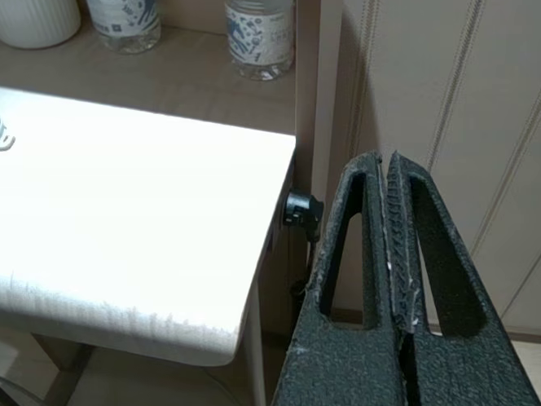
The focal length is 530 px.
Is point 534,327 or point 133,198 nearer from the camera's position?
point 133,198

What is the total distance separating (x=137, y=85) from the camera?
1.837ft

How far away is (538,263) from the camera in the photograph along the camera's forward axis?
87.6 centimetres

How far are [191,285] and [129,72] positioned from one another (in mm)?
279

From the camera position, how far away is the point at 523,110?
65.3 centimetres

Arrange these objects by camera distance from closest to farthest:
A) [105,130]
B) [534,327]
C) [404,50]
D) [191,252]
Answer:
[191,252] → [105,130] → [404,50] → [534,327]

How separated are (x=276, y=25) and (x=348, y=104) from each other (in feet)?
0.726

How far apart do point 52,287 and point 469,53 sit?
50.9 centimetres

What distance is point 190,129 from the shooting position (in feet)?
1.677

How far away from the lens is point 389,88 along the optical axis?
675 mm

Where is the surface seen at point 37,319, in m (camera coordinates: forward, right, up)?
(0.427, -0.176, -0.088)

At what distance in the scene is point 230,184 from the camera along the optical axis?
18.20 inches

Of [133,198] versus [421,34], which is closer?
[133,198]

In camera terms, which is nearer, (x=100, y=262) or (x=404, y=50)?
(x=100, y=262)

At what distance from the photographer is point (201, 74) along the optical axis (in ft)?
1.870

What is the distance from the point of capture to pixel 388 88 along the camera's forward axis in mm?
675

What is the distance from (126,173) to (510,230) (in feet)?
2.086

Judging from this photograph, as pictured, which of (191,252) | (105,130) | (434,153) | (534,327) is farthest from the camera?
(534,327)

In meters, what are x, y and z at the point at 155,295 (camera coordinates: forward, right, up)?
(0.401, -0.084, -0.068)

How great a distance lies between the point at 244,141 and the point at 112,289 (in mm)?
177

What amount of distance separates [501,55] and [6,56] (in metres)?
0.562

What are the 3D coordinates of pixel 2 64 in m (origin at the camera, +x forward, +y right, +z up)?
(0.586, -0.280, 0.147)

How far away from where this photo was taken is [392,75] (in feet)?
2.157
